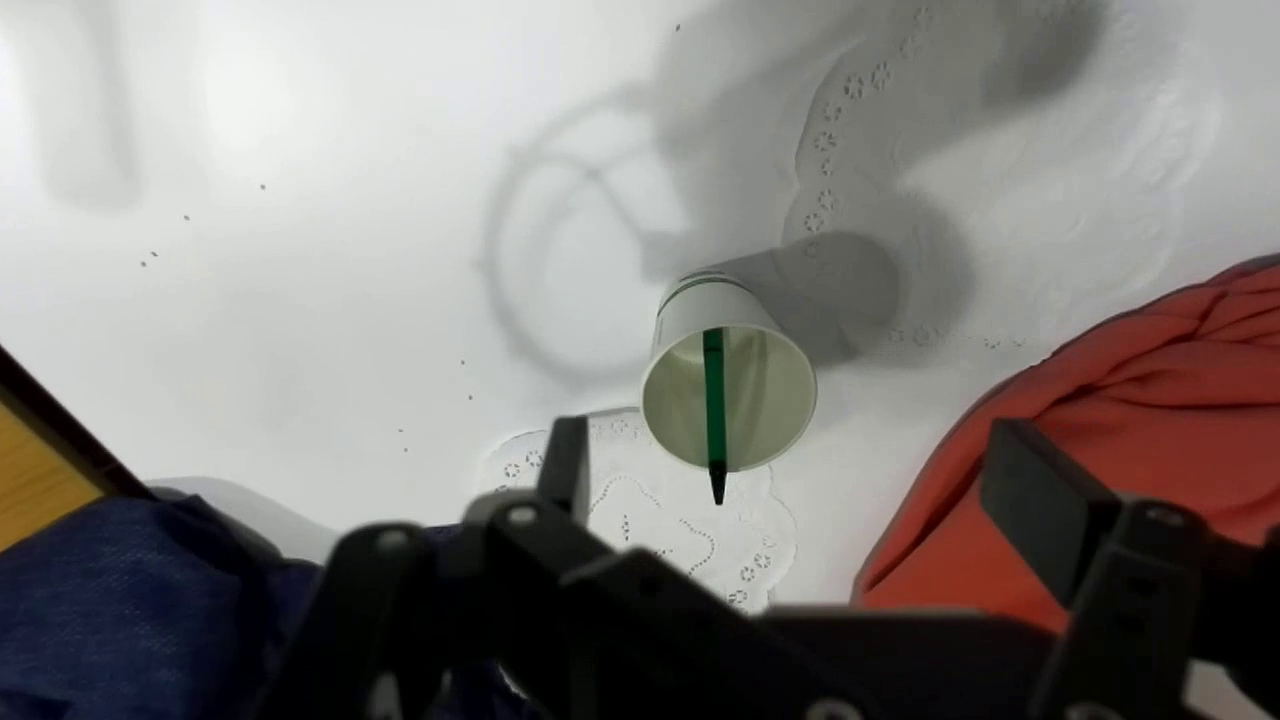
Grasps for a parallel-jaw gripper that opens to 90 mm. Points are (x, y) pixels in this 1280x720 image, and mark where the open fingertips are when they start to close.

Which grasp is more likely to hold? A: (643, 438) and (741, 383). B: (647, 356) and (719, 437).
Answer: A

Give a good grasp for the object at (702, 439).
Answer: [[635, 413], [758, 297]]

